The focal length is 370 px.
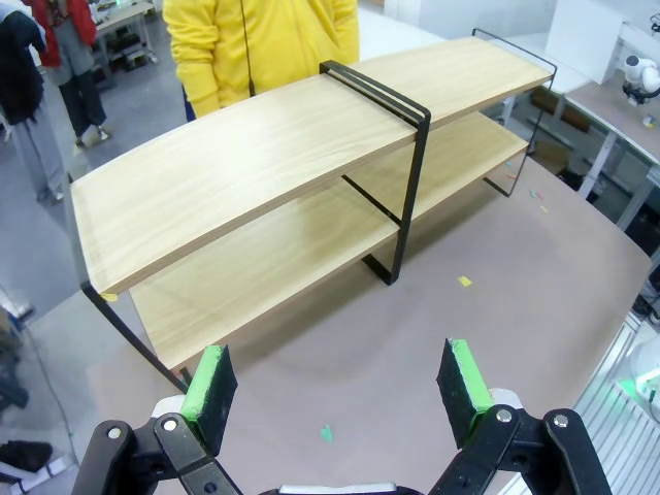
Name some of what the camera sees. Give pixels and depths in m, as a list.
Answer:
- shelves [269,166]: 0.396 m

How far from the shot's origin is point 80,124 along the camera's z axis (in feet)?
6.694

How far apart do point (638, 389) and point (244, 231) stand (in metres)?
0.955

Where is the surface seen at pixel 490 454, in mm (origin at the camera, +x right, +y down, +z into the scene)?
(39, 49, 76)

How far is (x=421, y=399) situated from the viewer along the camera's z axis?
0.563 meters

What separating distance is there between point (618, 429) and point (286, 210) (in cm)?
87.2

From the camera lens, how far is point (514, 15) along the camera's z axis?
6.068ft

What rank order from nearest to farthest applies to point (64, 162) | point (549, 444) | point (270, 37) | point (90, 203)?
point (549, 444) → point (90, 203) → point (270, 37) → point (64, 162)

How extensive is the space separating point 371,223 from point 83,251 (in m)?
0.411

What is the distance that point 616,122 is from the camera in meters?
1.073

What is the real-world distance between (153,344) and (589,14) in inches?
75.40

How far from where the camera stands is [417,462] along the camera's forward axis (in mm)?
500

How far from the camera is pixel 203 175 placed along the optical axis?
39.3 cm

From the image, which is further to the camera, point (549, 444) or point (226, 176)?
point (226, 176)

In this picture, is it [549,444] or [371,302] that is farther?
[371,302]

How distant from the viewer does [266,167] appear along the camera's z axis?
396 millimetres

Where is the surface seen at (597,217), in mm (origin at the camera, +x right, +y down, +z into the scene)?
(705, -95, 806)

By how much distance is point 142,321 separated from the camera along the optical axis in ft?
1.575
